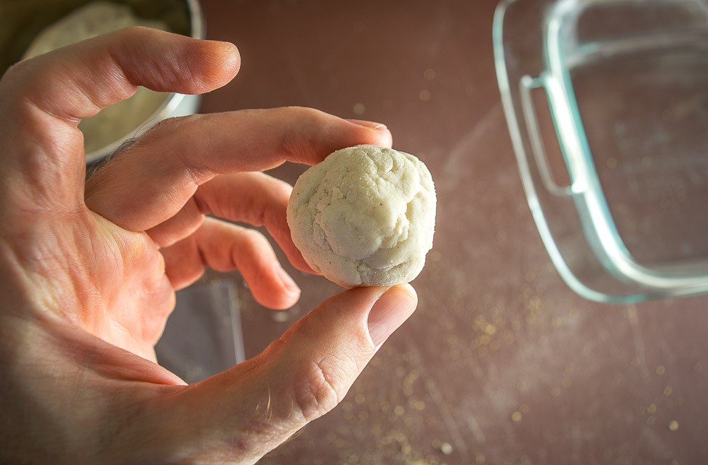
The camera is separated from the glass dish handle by 34.3 cm.
